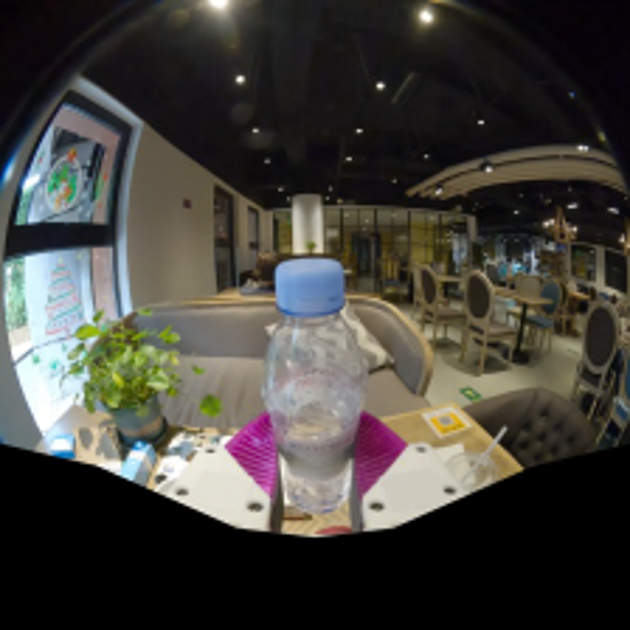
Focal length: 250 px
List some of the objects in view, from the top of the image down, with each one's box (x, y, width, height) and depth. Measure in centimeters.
1. wooden dining chair: [380, 256, 28, 45]; 600.3 cm
2. wooden dining chair: [419, 264, 45, 82]; 268.1 cm
3. wooden dining chair: [458, 270, 60, 104]; 195.2 cm
4. grey sofa: [129, 295, 304, 135]; 138.2 cm
5. patterned cushion: [264, 304, 130, 67]; 117.7 cm
6. yellow square card: [422, 408, 48, 31]; 49.8 cm
7. clear plastic cup: [447, 453, 51, 39]; 23.0 cm

